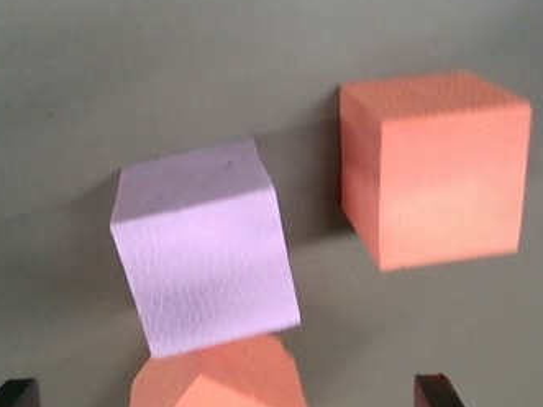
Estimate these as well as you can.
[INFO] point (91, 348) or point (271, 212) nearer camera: Point (271, 212).
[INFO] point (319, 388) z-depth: 34.9 cm.
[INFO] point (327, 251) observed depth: 31.7 cm.
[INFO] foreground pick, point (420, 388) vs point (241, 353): Point (420, 388).
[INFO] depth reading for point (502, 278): 33.5 cm.
